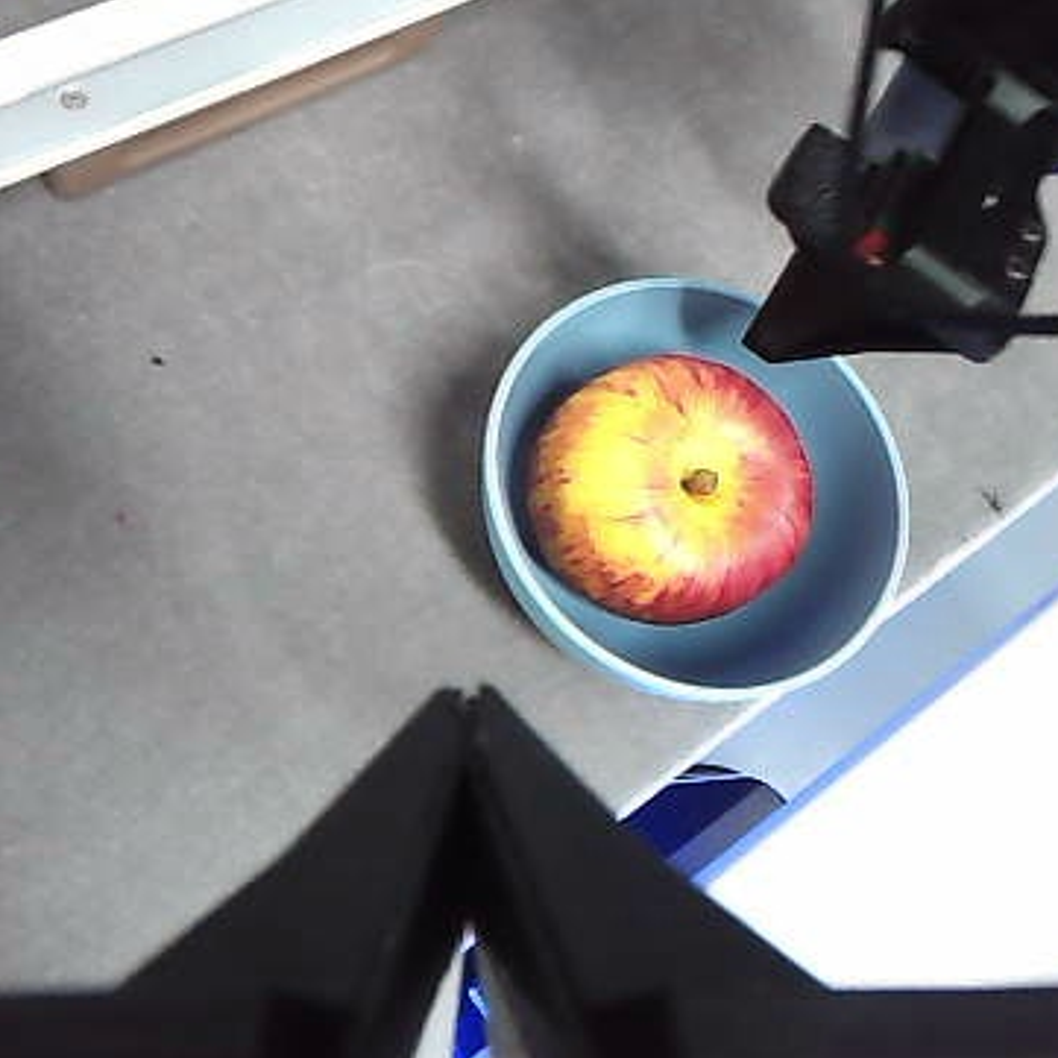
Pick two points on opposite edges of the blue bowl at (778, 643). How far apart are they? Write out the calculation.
Real span ≈ 11.9 cm
Edges: (510, 367), (872, 627)
Apparent span = √((872 - 510)² + (627 - 367)²) = 446 px
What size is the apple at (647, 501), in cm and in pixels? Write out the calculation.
Real span ≈ 7.7 cm
Edges: (543, 554), (794, 428)
Apparent span = √((794 - 543)² + (554 - 428)²) = 281 px
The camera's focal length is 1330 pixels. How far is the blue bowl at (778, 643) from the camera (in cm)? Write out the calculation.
Distance = focal length × real span / apparent span = 1330 × 11.9 / 446 = 35.5 cm
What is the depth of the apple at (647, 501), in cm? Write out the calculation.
Distance = focal length × real span / apparent span = 1330 × 7.7 / 281 = 36.4 cm
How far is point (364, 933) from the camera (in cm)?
8.5
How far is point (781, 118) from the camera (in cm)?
47.9
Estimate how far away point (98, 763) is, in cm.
35.0
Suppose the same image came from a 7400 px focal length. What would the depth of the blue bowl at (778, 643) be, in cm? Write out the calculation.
Distance = focal length × real span / apparent span = 7400 × 11.9 / 446 = 197.4 cm
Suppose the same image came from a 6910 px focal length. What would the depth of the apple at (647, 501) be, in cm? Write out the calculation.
Distance = focal length × real span / apparent span = 6910 × 7.7 / 281 = 189.3 cm
